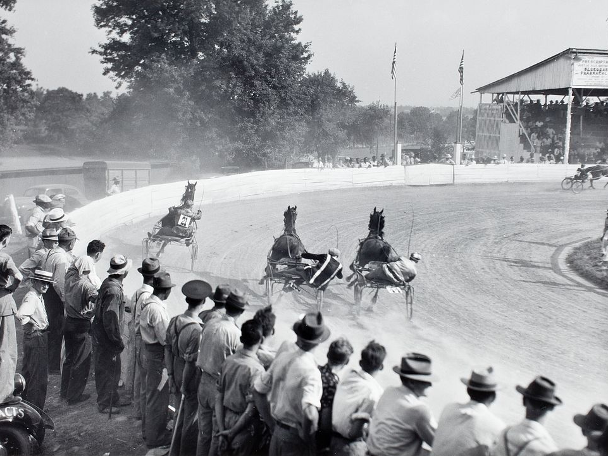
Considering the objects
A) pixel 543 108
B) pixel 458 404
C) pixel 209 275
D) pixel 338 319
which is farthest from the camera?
pixel 543 108

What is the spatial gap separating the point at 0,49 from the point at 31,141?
8.87m

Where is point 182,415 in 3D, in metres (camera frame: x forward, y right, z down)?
(5.01, -1.09, 1.68)

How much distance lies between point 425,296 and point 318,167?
1086 centimetres

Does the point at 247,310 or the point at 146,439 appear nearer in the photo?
the point at 146,439

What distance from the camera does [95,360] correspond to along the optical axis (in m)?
6.29

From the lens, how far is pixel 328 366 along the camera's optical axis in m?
3.67

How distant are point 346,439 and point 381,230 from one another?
644cm

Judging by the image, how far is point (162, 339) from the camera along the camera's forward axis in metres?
5.21

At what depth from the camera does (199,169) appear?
1960 centimetres

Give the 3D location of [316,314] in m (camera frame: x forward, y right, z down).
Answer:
(3.85, 0.08, 0.60)

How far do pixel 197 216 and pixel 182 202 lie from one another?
1153mm

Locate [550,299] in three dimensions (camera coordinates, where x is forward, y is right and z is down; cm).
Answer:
(981, 433, 126)

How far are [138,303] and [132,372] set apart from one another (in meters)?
1.28

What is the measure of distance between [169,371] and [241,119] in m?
9.90

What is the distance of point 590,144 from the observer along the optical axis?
18063 mm

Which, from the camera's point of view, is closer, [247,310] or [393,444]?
[393,444]

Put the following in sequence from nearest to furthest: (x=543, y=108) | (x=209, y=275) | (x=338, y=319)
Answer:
(x=338, y=319)
(x=209, y=275)
(x=543, y=108)

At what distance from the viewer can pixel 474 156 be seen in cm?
2371

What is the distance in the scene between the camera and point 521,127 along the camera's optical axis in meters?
18.7

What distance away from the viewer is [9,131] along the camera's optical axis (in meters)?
19.6

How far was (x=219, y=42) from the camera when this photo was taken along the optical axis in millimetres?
13980

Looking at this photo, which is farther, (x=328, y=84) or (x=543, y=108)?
(x=543, y=108)
